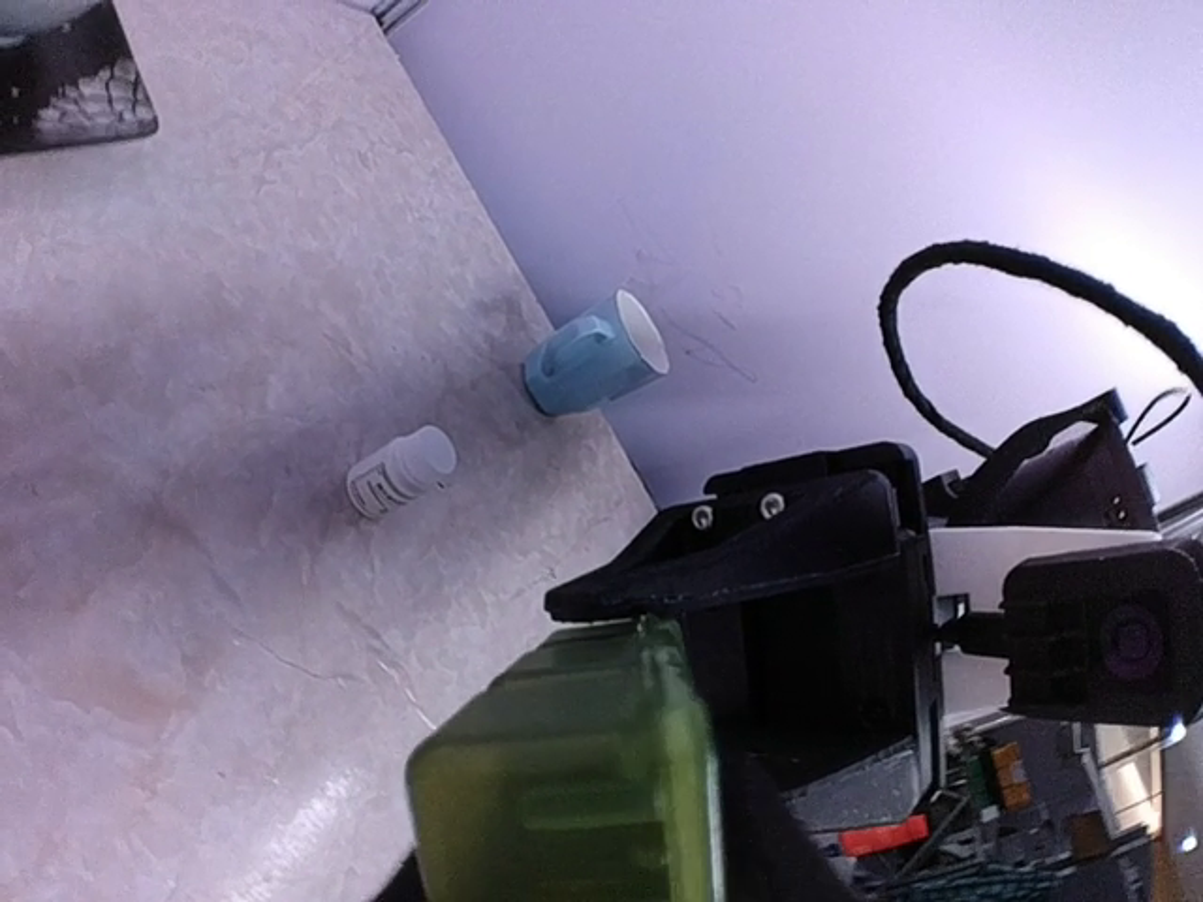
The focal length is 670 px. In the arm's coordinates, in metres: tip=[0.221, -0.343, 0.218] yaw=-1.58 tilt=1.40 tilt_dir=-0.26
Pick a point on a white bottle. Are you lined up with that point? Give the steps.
White bottle: at (416, 465)
Where the gripper would land if lowered straight down: (141, 831)
Offset right in the image ≈ 0.053 m
Offset up in the image ≈ 0.207 m
Image right, in the arm's axes = (cos(yaw), sin(yaw)) = (cos(-1.58), sin(-1.58)) = (-0.009, -1.000)
Image up, in the arm's axes = (-sin(yaw), cos(yaw)) = (1.000, -0.009)
Move = offset right × image right + offset up × image up = 0.053 × (-0.009, -1.000) + 0.207 × (1.000, -0.009) = (0.207, -0.055) m
Target = tip + move = (0.221, -0.343) + (0.207, -0.055) = (0.428, -0.398) m
Length of the move = √(0.207² + (-0.055)²) = 0.214 m
Lined up (within 0.02 m)? 0.214 ≥ 0.02, so no
